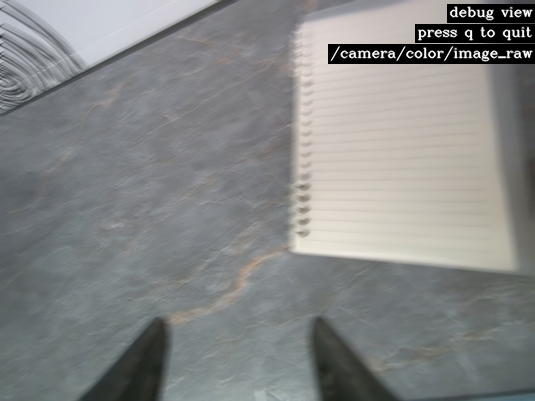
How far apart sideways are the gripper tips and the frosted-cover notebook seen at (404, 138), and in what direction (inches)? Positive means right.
5.2
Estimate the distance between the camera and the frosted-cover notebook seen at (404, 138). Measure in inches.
7.1
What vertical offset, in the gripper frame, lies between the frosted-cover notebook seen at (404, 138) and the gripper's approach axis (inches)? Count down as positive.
-1.9
